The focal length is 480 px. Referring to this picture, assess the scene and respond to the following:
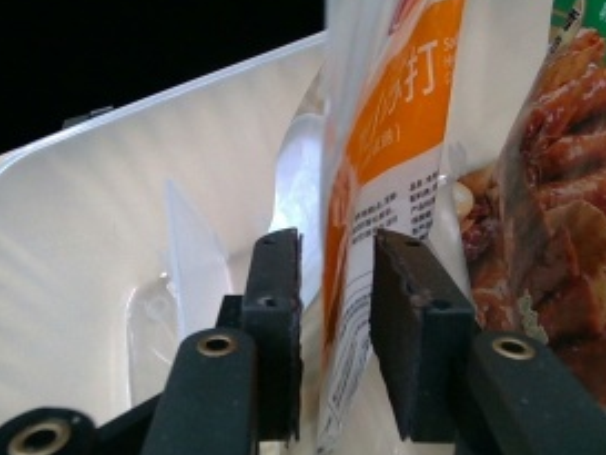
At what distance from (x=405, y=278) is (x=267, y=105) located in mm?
130

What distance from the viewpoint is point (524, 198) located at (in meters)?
0.166

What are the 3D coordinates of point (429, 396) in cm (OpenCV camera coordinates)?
(2.0, 2.7, 7.6)

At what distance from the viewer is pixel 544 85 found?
0.169 metres

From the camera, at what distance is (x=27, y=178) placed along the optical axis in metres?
0.182

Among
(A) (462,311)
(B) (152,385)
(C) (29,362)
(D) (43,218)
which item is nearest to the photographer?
(A) (462,311)

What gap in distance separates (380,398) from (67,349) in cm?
12.6

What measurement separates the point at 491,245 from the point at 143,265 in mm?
161

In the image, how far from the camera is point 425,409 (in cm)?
7.7

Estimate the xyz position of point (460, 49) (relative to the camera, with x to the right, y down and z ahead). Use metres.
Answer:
(0.065, -0.073, 0.201)

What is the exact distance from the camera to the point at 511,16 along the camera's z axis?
0.633ft

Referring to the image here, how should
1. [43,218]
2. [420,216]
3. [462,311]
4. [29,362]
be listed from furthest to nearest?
[43,218], [29,362], [420,216], [462,311]

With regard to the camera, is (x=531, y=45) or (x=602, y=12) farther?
(x=531, y=45)

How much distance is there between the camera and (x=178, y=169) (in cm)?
20.5

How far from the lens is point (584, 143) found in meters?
0.141

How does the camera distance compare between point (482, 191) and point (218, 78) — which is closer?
point (218, 78)

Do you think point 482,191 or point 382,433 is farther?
point 482,191

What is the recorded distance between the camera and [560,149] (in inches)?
6.00

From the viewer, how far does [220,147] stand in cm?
20.3

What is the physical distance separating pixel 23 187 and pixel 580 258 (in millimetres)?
190

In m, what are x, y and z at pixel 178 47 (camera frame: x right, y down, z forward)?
(-0.180, -0.260, 0.693)

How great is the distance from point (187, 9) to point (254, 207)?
20.75 inches

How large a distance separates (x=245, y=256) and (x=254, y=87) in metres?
0.090
